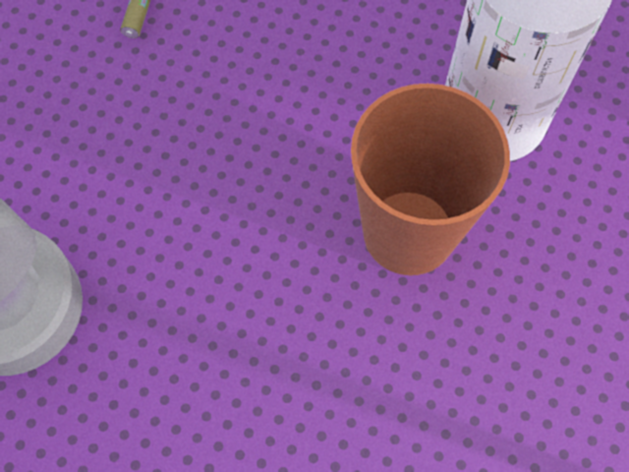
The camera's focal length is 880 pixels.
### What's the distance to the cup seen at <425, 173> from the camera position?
The camera is 57.2 cm from the cup seen at <425, 173>.

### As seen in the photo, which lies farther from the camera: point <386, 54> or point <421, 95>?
Point <386, 54>, it's more distant.

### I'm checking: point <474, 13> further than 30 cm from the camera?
yes

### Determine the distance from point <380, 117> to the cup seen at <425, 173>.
The distance is about 7.9 cm.

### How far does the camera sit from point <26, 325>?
About 52.6 cm from the camera.

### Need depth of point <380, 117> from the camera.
Close to 50.6 cm.

